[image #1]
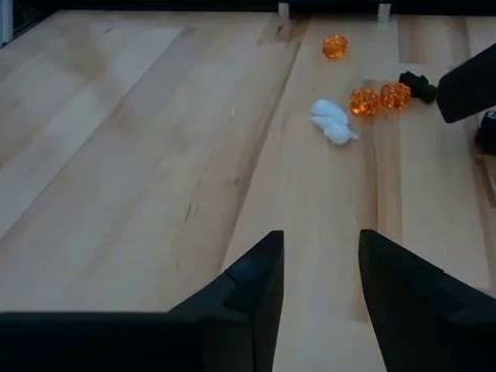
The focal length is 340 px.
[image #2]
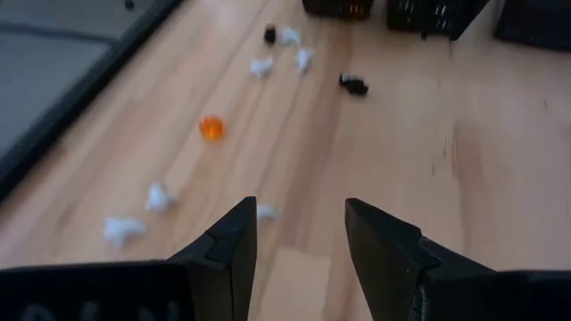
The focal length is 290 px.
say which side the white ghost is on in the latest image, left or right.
Left

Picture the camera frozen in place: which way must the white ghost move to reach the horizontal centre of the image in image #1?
Left

